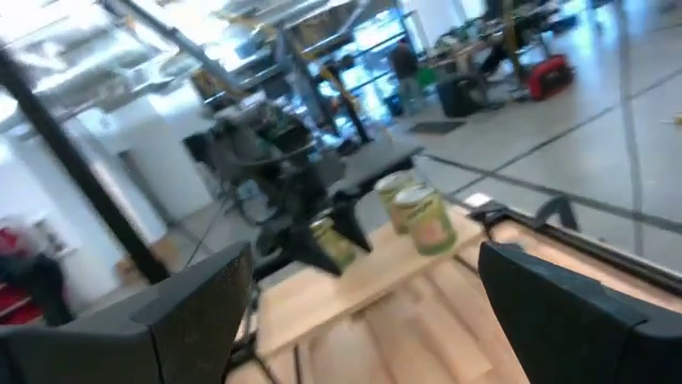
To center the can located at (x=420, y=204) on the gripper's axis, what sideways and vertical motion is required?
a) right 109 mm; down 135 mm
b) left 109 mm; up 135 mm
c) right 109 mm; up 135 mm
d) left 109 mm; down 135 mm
a)
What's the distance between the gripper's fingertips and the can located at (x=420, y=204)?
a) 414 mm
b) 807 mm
a)
